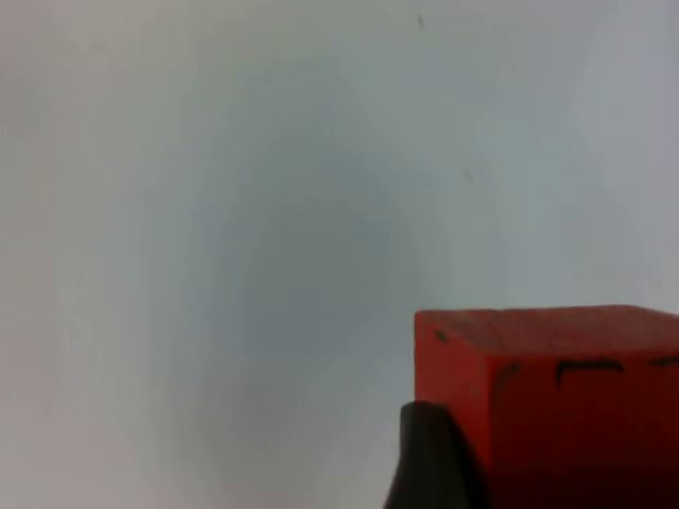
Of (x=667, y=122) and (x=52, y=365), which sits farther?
(x=667, y=122)

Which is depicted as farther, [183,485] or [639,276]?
[639,276]

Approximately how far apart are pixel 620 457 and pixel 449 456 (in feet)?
0.073

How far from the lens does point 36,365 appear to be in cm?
28.3

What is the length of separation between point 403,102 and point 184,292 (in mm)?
153

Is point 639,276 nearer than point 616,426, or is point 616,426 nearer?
point 616,426

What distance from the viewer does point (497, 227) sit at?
12.97 inches

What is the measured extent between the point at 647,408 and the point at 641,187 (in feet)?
0.959

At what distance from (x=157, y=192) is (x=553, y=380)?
260 millimetres

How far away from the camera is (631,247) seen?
33.5 cm

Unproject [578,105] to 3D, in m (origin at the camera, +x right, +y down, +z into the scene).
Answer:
(0.132, -0.092, 0.357)

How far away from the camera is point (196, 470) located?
0.911ft

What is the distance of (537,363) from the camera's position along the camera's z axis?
0.088 metres

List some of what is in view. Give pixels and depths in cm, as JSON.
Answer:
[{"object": "red block", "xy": [552, 403], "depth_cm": 8.7}]

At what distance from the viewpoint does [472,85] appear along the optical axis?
13.92 inches

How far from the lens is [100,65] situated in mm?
331

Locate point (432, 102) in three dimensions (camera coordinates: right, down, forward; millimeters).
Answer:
(50, -92, 347)

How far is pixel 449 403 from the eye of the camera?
10.5 cm
